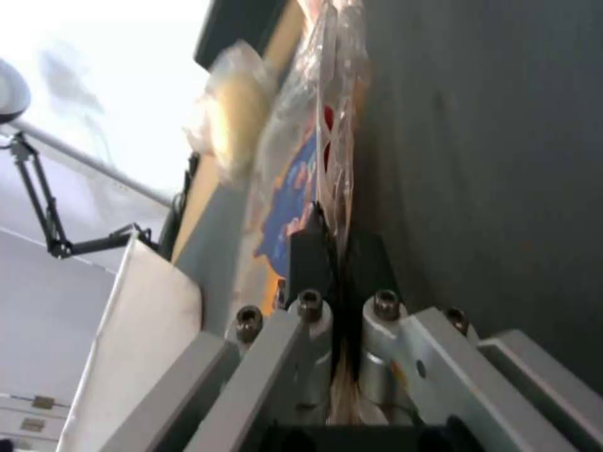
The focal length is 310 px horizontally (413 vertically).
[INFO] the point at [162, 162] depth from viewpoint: 88.3cm
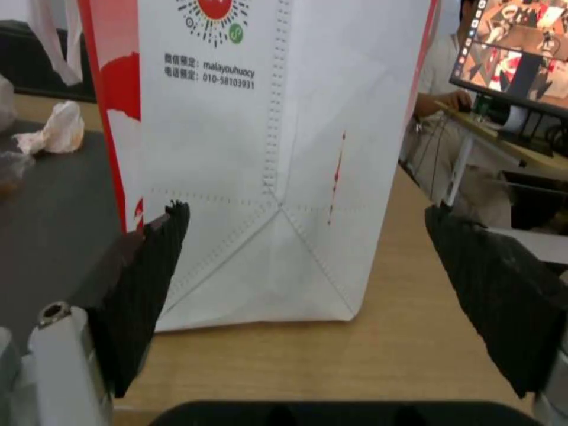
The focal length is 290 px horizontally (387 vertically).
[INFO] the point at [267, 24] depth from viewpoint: 18.3cm
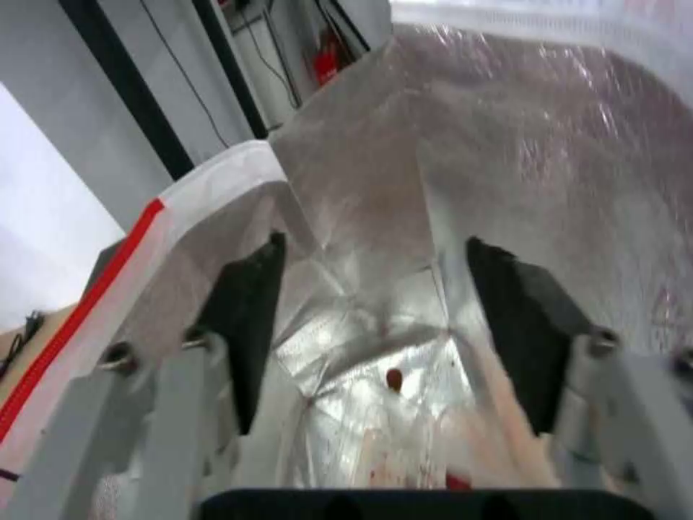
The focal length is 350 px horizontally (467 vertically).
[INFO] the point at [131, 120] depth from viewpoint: 82.0cm
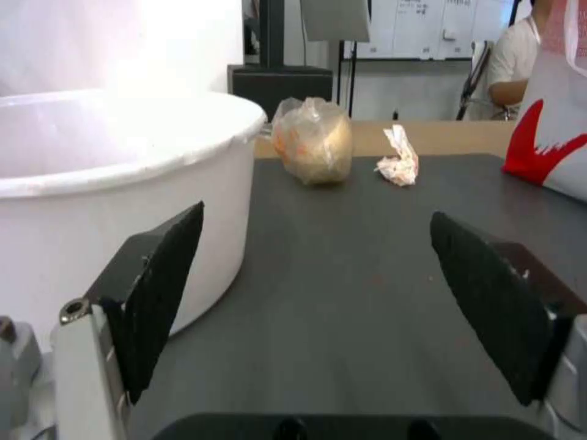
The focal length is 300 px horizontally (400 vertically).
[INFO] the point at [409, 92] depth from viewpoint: 309.0cm
